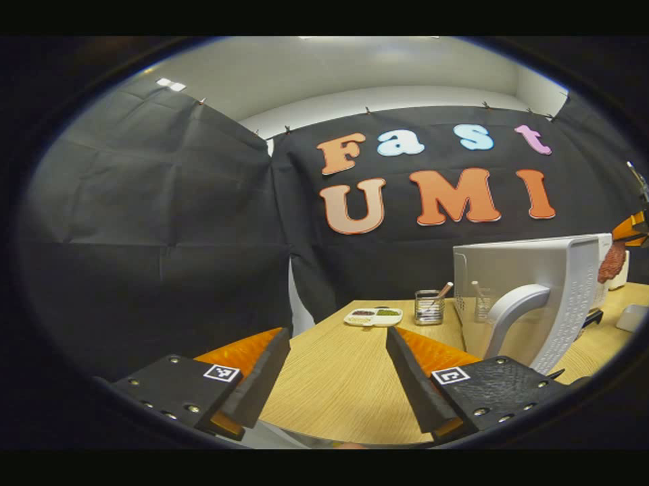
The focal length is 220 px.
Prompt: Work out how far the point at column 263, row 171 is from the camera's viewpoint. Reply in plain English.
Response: The camera is separated from the point at column 263, row 171 by 1235 millimeters.

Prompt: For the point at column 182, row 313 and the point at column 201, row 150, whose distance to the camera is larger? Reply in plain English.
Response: Looking at the point at column 182, row 313 and the point at column 201, row 150, the one further back is the point at column 201, row 150.

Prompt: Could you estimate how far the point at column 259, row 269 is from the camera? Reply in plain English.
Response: The photo places the point at column 259, row 269 at a depth of 1059 millimeters.

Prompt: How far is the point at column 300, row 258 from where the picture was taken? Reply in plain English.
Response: Measured from the camera, the point at column 300, row 258 is 1237 millimeters away.

